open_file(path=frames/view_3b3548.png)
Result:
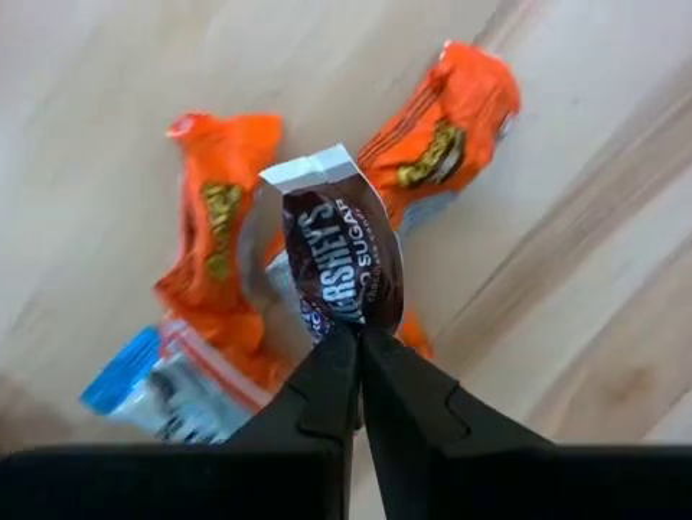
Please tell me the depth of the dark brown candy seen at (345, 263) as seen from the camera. 10.4 cm
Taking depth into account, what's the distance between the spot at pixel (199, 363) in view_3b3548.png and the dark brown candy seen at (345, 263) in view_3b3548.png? 7.5 cm
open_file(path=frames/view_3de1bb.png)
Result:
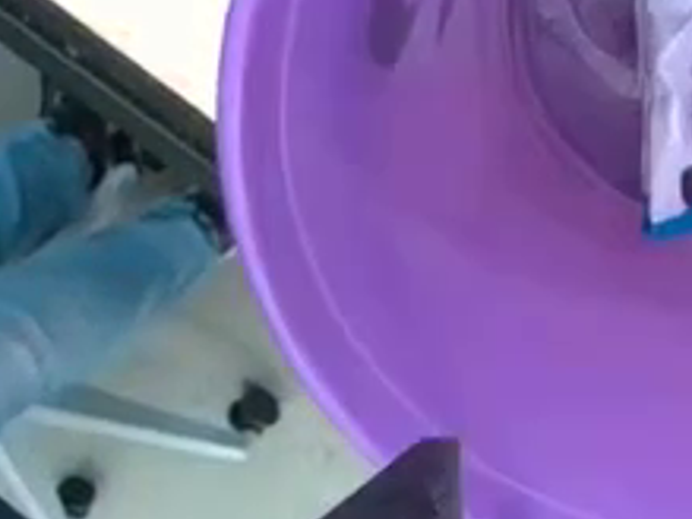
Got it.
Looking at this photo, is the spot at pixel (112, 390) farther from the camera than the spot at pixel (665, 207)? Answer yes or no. yes
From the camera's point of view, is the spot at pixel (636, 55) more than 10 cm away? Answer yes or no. yes
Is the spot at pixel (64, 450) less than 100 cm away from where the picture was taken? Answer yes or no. no
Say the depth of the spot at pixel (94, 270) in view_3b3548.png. 17.1 cm
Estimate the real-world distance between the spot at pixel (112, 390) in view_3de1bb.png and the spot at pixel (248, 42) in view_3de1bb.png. 141.4 cm
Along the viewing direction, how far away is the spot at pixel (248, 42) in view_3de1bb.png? 14.8 cm
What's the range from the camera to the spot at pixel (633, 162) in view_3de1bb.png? 24.1 cm
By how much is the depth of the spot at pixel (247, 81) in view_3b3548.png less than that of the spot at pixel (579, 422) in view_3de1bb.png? 2.9 cm
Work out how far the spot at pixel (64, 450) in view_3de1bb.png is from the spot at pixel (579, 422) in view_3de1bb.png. 152.2 cm
